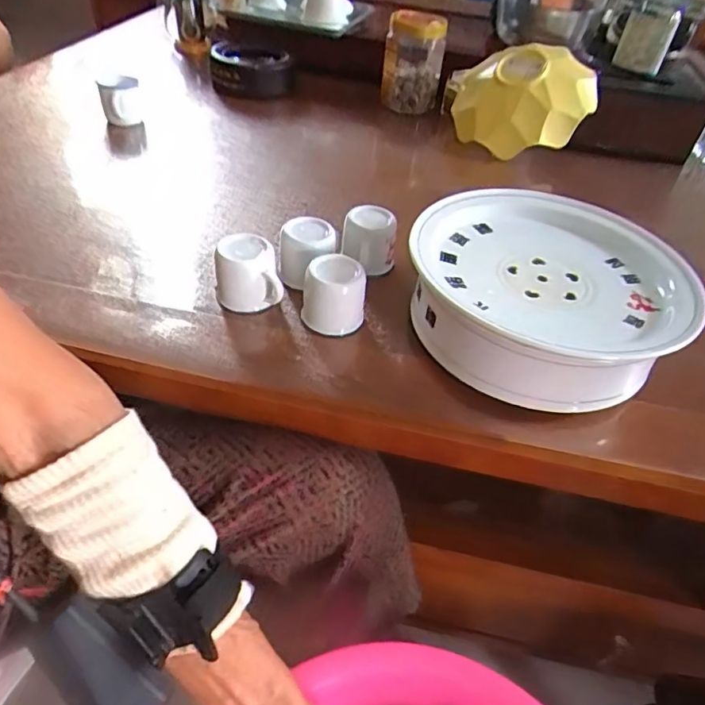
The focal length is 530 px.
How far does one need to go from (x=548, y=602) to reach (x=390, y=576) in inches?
7.16

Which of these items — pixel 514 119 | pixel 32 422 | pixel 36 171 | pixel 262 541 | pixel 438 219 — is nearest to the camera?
pixel 32 422

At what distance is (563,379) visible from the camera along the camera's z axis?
1.237 feet

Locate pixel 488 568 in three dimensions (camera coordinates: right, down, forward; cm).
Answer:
(14.0, 22.2, 54.0)

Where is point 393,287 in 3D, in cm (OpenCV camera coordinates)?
(4.0, -6.3, 52.0)

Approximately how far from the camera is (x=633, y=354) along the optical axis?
354 millimetres

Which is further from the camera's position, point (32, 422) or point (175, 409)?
point (175, 409)

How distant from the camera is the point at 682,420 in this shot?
0.431m

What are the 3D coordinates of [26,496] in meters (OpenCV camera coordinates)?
(-0.157, 0.070, 0.256)

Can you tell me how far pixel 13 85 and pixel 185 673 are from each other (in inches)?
34.09

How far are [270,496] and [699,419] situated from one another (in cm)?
35.1

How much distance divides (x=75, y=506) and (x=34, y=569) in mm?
190

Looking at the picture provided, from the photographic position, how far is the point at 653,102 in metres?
0.770

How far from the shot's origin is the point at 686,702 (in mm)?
504

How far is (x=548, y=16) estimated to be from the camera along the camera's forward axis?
964 mm

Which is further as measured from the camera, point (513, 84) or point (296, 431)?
point (513, 84)

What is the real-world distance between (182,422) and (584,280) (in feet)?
1.151

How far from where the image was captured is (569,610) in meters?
0.563

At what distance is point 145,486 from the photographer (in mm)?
271

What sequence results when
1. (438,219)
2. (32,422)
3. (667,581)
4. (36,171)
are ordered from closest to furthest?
1. (32,422)
2. (438,219)
3. (667,581)
4. (36,171)

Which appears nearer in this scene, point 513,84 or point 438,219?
point 438,219

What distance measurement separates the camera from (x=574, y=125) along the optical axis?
74.4 cm

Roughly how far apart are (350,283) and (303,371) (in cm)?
8.2
